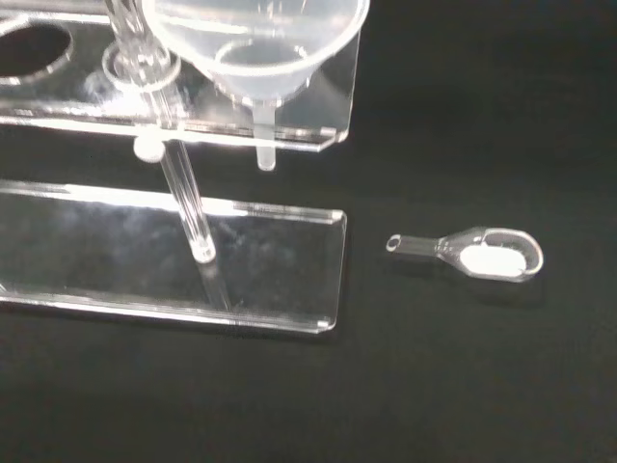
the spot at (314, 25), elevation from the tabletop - 20.2 centimeters
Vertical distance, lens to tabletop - 36.9 centimeters
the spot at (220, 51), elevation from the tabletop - 19.0 centimeters
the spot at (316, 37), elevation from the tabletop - 20.3 centimeters
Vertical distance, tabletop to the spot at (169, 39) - 21.2 centimeters
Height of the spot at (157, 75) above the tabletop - 18.6 centimeters
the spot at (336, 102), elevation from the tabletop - 18.5 centimeters
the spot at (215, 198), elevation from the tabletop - 0.0 centimeters
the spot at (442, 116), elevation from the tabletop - 0.0 centimeters
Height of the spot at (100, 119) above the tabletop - 17.9 centimeters
